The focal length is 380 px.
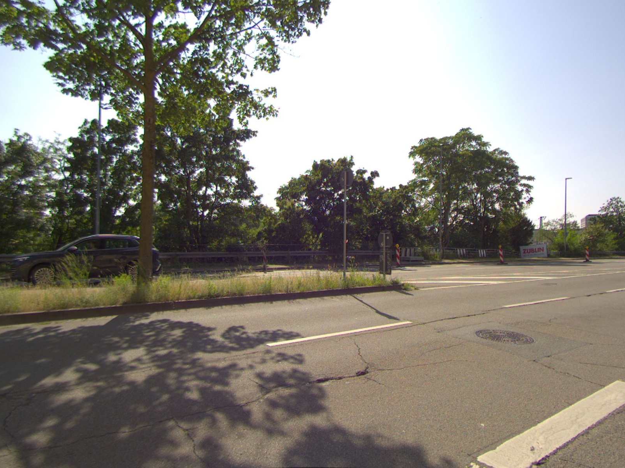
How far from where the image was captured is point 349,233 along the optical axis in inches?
1162

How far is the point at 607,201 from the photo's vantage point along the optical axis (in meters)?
71.5

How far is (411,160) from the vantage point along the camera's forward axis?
141 ft

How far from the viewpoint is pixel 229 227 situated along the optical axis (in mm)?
24950

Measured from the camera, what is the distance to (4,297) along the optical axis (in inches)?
255

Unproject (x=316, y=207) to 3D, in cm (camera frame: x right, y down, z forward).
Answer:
(26, -193, 2873)

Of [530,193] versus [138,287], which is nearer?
[138,287]

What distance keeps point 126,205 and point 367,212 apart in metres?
17.9

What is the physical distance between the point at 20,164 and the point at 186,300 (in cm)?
1652

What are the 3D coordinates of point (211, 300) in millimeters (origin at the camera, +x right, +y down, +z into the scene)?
(-2105, 1324, 8000)

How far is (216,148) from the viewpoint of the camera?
871 inches

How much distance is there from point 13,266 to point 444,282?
17.9 metres

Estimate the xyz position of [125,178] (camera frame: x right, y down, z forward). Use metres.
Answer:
(-11.63, -3.31, 24.04)

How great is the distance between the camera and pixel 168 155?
22.1m

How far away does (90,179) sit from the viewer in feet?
66.1

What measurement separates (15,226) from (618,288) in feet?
80.5

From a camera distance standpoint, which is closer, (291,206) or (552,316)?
(552,316)

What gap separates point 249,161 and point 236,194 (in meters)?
3.43

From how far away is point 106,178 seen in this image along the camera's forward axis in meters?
23.3

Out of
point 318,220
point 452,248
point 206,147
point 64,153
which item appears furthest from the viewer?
point 452,248

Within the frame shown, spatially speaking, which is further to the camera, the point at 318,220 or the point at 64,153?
the point at 318,220

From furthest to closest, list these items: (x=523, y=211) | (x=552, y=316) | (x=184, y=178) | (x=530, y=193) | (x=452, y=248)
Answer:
(x=523, y=211) → (x=530, y=193) → (x=452, y=248) → (x=184, y=178) → (x=552, y=316)

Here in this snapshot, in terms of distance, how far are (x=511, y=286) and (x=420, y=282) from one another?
2.62 meters
